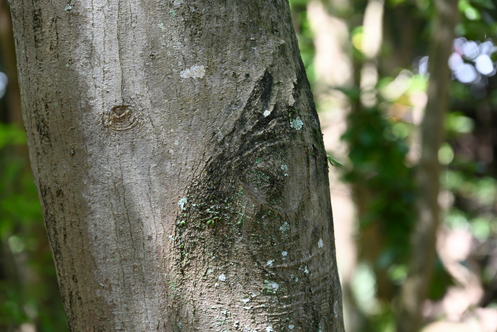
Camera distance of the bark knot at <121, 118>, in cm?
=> It's about 49.1 centimetres away.
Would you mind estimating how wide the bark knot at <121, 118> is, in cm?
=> It measures about 3.0 centimetres.
